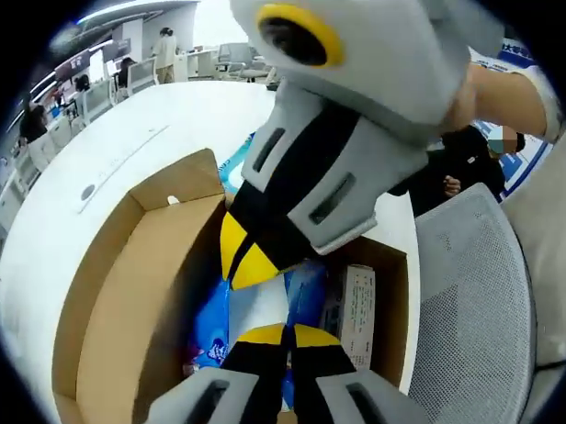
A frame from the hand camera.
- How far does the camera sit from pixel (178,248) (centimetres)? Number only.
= 11.4
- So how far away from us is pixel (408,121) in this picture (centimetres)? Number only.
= 4.4
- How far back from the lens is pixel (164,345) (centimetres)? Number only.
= 8.1
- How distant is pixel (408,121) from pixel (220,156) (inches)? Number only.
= 12.3
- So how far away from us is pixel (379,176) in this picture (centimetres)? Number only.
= 6.7
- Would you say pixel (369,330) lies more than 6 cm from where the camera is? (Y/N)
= Y
